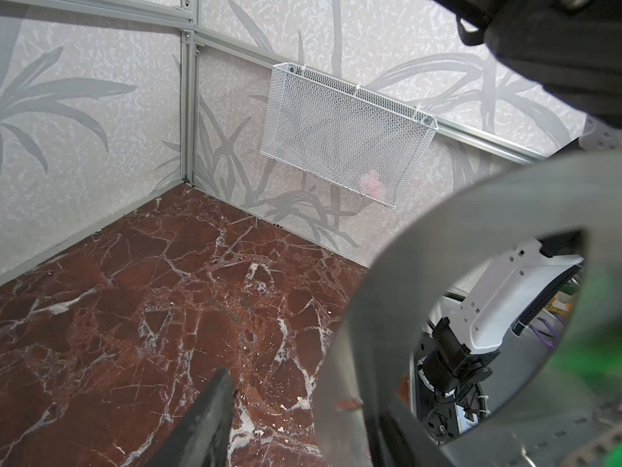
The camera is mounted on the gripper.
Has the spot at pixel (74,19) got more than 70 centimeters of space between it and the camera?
No
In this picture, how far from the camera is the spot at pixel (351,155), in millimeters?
640 millimeters
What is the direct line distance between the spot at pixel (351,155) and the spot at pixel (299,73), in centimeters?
21.0 centimeters
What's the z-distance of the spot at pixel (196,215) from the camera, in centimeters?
68.2 centimeters
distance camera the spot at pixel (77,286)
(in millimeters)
445 millimeters
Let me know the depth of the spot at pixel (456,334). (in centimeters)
44.1 centimeters
